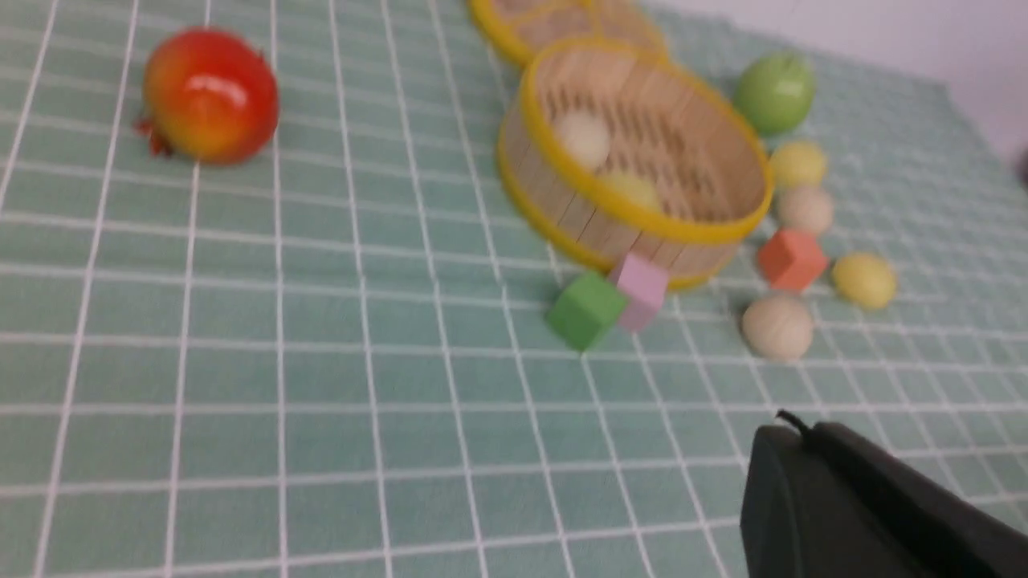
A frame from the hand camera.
width of the yellow bun seen at (862, 271) ... 56 mm
